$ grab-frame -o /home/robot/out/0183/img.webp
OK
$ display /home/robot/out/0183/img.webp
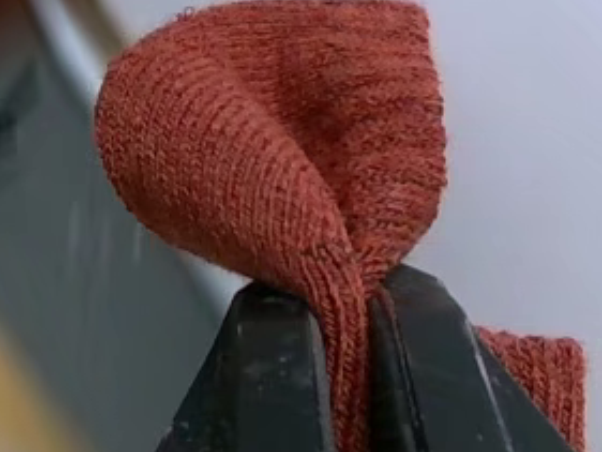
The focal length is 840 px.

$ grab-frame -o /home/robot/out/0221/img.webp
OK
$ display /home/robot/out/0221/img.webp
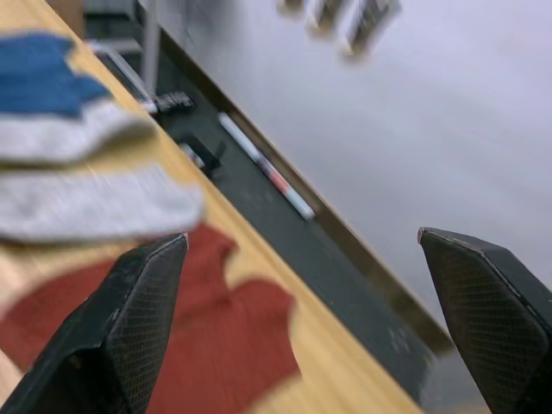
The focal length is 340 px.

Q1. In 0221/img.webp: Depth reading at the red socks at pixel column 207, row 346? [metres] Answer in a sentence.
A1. The camera sees the red socks at pixel column 207, row 346 at a depth of 0.262 m.

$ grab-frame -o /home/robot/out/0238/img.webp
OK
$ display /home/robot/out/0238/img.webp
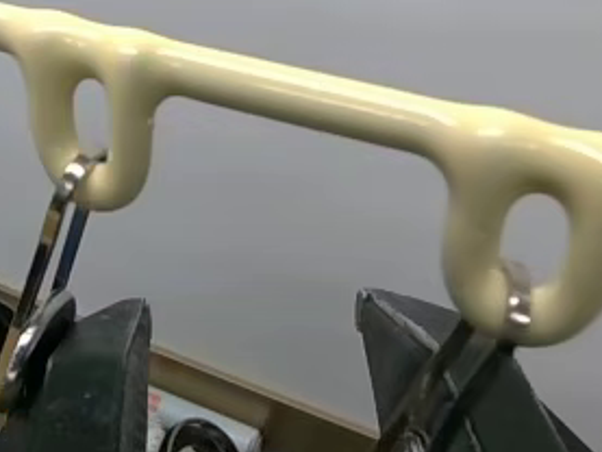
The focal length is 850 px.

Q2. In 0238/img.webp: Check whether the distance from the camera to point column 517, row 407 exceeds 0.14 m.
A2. no

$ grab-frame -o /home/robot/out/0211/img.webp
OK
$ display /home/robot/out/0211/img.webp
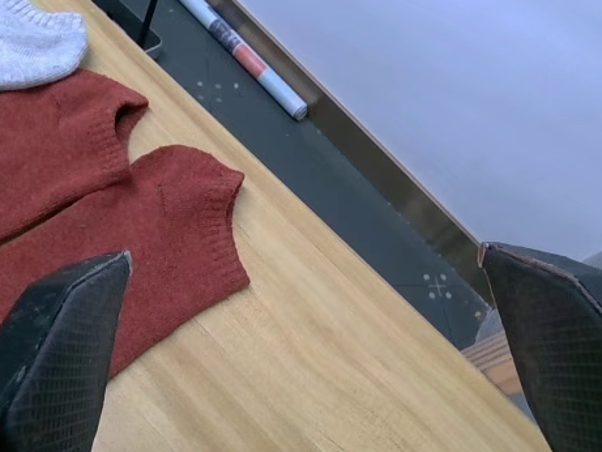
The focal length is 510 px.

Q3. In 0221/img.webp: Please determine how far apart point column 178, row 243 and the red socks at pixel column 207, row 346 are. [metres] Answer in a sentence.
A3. Point column 178, row 243 and the red socks at pixel column 207, row 346 sit about 0.197 m from each other.

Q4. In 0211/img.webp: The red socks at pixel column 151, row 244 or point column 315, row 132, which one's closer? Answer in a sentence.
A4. Comparing point column 315, row 132 and the red socks at pixel column 151, row 244, the smaller distance from the camera belongs to the red socks at pixel column 151, row 244.

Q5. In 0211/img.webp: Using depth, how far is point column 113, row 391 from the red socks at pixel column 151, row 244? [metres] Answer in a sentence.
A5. The distance from point column 113, row 391 to the red socks at pixel column 151, row 244 is 0.076 m.

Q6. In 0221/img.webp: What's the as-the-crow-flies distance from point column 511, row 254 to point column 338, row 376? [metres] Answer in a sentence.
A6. The actual distance between point column 511, row 254 and point column 338, row 376 is close to 0.243 m.

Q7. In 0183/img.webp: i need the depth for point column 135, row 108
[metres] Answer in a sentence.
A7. The camera is separated from point column 135, row 108 by 0.104 m.

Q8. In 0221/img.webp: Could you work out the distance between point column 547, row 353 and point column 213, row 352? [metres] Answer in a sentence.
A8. The direct distance between point column 547, row 353 and point column 213, row 352 works out to 0.242 m.

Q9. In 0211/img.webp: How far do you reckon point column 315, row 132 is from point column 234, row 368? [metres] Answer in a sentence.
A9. Point column 234, row 368 lies at a distance from point column 315, row 132 of about 1.117 m.

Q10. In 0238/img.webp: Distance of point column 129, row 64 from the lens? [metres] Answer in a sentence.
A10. In camera coordinates, point column 129, row 64 has a depth of 0.077 m.

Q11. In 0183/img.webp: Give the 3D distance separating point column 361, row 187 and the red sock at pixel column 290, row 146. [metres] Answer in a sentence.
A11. The actual distance between point column 361, row 187 and the red sock at pixel column 290, row 146 is close to 0.010 m.

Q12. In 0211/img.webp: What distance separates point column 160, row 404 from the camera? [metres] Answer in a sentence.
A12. Point column 160, row 404 lies at roughly 0.226 m from the camera.

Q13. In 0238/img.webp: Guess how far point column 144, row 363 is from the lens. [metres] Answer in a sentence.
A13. Point column 144, row 363 sits 0.087 m from the camera.

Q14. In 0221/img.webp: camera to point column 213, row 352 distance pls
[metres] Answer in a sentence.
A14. Measured from the camera, point column 213, row 352 is 0.260 m away.

